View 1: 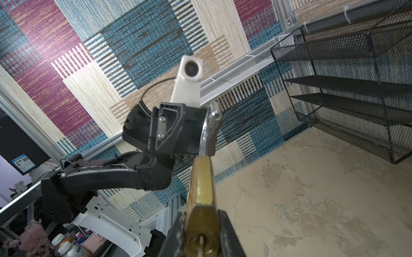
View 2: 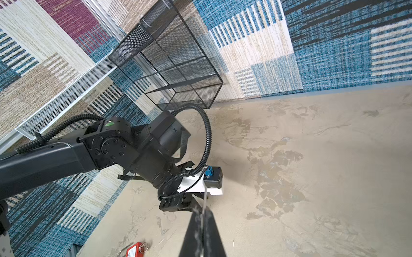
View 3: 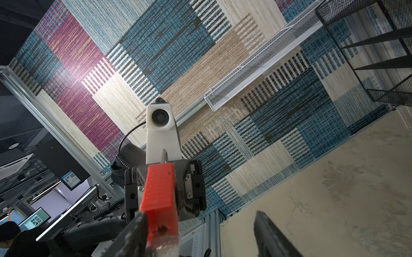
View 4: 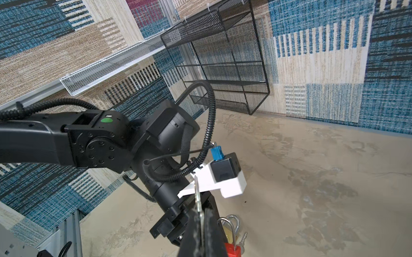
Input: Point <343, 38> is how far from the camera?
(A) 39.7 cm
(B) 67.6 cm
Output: (A)
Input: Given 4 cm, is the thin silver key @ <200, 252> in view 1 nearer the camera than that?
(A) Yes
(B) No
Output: (B)
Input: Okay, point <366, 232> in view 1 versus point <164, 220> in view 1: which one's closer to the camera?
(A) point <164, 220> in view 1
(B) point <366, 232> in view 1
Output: (B)
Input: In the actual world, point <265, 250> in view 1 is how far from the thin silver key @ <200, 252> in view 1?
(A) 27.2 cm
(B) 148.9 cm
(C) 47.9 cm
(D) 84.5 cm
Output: (C)
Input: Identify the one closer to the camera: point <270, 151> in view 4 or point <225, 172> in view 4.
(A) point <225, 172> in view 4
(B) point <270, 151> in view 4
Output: (A)
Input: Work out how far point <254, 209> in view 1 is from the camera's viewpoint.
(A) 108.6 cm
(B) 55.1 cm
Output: (B)
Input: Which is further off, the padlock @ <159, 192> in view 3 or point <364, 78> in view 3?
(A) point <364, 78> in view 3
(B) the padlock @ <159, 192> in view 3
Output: (A)
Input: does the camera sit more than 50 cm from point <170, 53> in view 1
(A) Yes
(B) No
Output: (A)
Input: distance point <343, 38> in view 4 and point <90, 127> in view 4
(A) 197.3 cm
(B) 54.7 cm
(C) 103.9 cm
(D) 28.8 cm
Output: (B)
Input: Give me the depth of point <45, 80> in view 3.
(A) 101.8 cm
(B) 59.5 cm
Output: (B)
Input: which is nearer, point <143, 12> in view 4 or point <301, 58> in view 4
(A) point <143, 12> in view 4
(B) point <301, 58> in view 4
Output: (B)
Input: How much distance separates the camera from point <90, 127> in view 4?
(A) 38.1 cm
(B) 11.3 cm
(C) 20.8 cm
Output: (C)
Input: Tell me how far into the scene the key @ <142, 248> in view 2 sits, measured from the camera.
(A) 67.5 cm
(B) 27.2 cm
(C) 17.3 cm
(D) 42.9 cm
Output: (D)
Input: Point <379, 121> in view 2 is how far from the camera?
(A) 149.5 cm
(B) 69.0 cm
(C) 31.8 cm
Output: (C)
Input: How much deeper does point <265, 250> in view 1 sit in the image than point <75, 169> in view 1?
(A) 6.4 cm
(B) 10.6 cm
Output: (B)
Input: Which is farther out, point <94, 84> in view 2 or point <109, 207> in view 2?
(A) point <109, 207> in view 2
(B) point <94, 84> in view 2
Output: (A)
